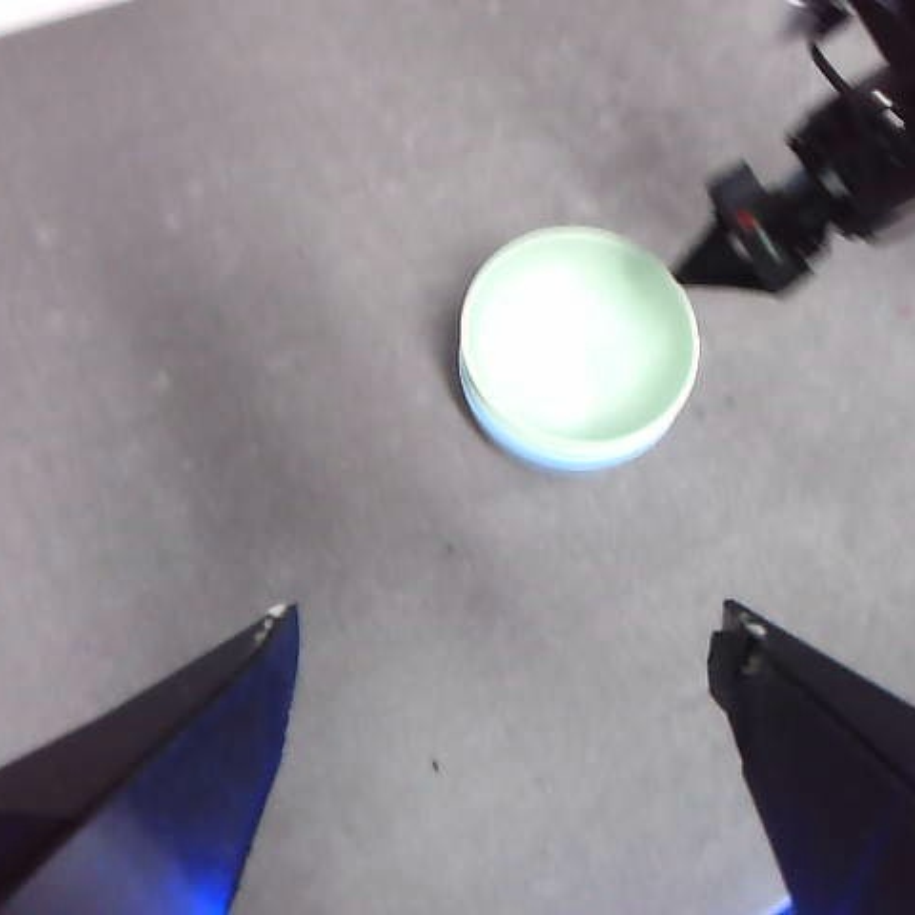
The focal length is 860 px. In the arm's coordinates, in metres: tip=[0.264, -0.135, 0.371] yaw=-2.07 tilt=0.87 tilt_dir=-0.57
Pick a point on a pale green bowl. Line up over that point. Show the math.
Pale green bowl: at (580, 347)
Spot straight below the gripper: (458, 849)
Gap right in the picture ≈ 0.073 m
Gap up in the picture ≈ 0.294 m
Picture right, in the arm's axes = (cos(yaw), sin(yaw)) = (cos(-2.07), sin(-2.07)) = (-0.479, -0.878)
Picture up, in the arm's axes = (-sin(yaw), cos(yaw)) = (0.878, -0.479)
Move = gap right * picture right + gap up * picture up = 0.073 * (-0.479, -0.878) + 0.294 * (0.878, -0.479) = (0.223, -0.205) m
Target = tip + move = (0.264, -0.135) + (0.223, -0.205) = (0.487, -0.340) m
Distance to move = sqrt(0.223^2 + (-0.205)^2) = 0.303 m
Lined up to begin with (within 0.02 m)? 0.303 >= 0.02, so no
